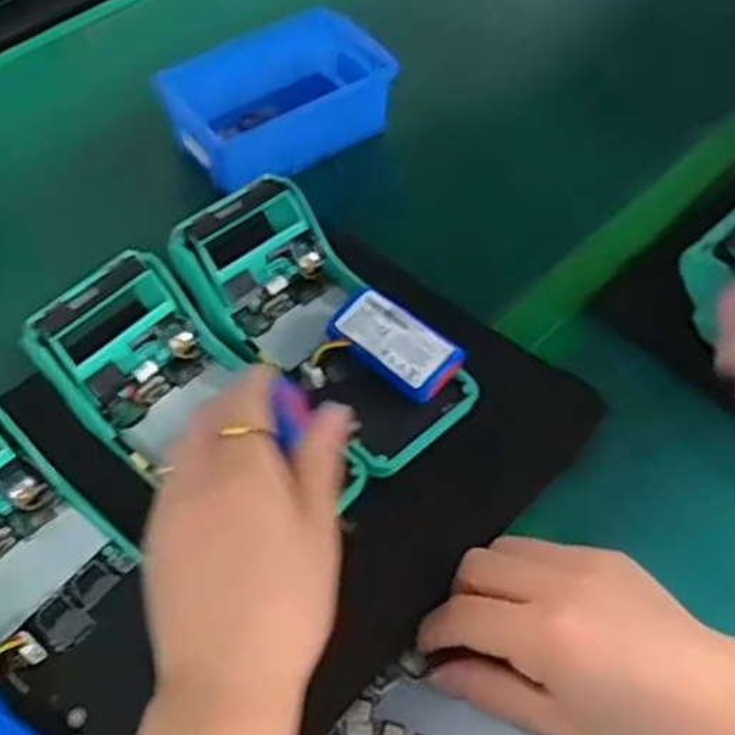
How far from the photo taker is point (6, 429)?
37.0cm

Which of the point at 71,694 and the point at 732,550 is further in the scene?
the point at 732,550

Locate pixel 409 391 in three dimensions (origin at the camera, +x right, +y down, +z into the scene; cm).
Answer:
(2.0, 1.2, 40.7)

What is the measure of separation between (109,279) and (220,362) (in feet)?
0.235

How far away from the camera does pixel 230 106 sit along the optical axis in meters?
0.565

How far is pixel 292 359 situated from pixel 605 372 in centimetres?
18.4

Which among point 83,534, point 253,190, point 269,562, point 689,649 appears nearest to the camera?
point 269,562

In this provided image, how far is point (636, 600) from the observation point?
34.8cm

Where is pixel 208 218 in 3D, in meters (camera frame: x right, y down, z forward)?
(-0.083, -0.078, 0.425)

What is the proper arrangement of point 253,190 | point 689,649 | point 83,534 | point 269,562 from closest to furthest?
point 269,562 < point 689,649 < point 83,534 < point 253,190

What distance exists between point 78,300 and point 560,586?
0.846 feet

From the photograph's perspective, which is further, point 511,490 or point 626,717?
point 511,490

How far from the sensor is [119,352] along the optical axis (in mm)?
403

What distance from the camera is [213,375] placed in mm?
437

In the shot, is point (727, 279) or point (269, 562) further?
point (727, 279)

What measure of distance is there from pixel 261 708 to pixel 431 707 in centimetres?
10.5

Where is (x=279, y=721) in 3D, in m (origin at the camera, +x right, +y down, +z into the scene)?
(-0.032, 0.125, 0.292)

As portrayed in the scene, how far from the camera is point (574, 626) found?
331 mm

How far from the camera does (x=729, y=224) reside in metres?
0.452

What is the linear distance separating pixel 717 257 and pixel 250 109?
1.050 ft

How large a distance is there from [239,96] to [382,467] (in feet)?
0.997

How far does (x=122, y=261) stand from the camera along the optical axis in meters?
0.412

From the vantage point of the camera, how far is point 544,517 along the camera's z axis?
44.9cm
